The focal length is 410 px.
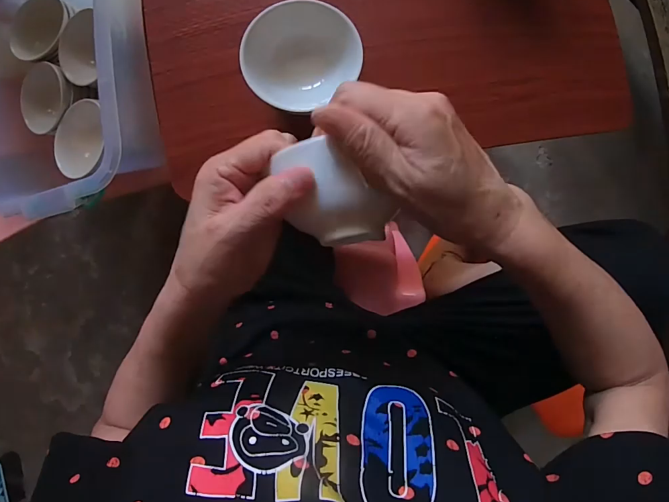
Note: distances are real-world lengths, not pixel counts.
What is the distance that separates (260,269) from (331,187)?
88 mm

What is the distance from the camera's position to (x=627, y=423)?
217 millimetres

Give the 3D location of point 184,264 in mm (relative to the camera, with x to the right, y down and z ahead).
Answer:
(-92, 9, 243)

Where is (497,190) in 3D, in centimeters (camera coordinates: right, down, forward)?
(8.9, -3.3, 21.2)

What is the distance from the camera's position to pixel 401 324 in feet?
1.358

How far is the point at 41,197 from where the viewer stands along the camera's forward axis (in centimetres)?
36.4

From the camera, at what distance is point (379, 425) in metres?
0.257

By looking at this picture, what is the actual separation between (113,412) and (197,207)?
215 millimetres

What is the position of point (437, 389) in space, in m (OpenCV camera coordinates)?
(0.079, 0.107, 0.300)

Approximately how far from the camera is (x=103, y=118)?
0.350 m

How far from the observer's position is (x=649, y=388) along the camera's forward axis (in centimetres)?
23.7

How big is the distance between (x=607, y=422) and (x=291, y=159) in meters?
0.283

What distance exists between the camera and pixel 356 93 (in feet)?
0.673

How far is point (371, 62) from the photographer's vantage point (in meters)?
0.407

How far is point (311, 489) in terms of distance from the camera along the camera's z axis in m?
0.191
